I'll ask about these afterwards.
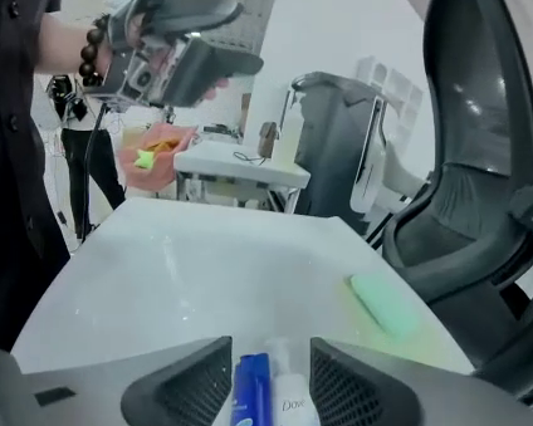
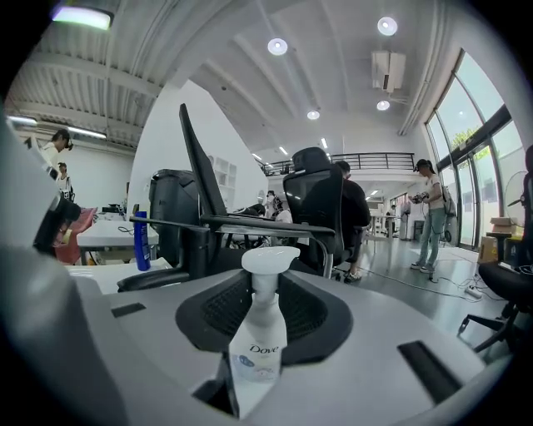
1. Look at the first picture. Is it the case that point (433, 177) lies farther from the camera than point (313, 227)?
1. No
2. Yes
2. Yes
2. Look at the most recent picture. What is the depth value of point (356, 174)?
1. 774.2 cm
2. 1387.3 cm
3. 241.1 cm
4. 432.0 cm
4. 432.0 cm
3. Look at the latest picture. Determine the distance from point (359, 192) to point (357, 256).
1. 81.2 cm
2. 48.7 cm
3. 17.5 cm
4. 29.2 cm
2. 48.7 cm
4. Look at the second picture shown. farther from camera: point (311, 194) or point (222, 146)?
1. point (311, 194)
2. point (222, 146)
2. point (222, 146)
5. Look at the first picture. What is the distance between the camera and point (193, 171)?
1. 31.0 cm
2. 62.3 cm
2. 62.3 cm
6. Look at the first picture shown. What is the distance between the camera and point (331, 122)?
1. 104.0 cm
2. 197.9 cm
1. 104.0 cm
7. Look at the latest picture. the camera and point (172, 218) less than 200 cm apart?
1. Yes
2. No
1. Yes
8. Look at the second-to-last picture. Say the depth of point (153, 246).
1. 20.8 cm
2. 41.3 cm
1. 20.8 cm
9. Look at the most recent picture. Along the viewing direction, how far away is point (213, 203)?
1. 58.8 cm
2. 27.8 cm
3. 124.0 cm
2. 27.8 cm
